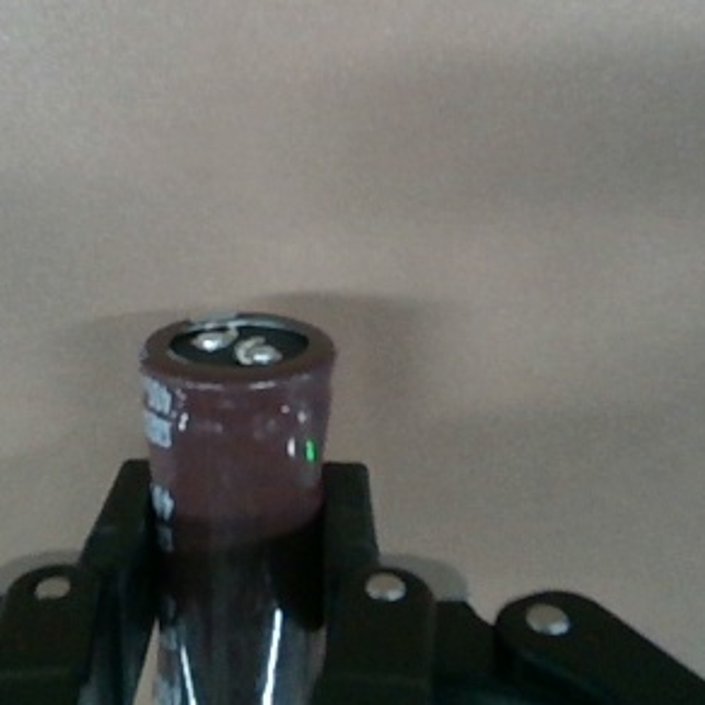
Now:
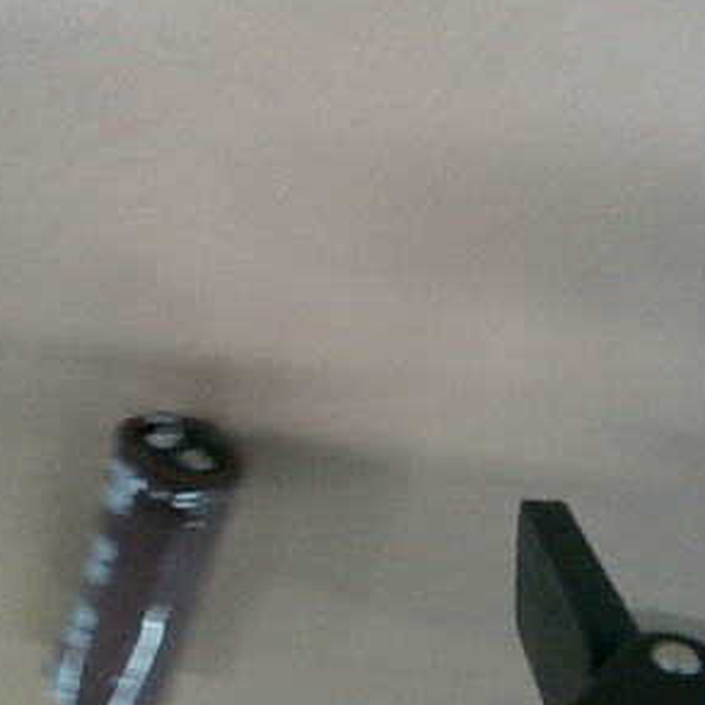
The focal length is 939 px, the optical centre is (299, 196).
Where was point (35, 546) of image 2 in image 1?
hidden
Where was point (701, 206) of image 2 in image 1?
out of view
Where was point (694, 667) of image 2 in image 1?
on the gripper
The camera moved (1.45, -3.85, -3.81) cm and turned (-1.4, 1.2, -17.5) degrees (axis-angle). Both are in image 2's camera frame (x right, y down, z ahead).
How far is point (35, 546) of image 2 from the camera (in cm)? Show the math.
Same point in image 1: hidden, so can't triangulate
Depth by eye ≈ 22.6 cm
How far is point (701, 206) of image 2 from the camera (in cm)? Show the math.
Same point in image 1: out of view, so can't triangulate
Depth by eye ≈ 20.2 cm
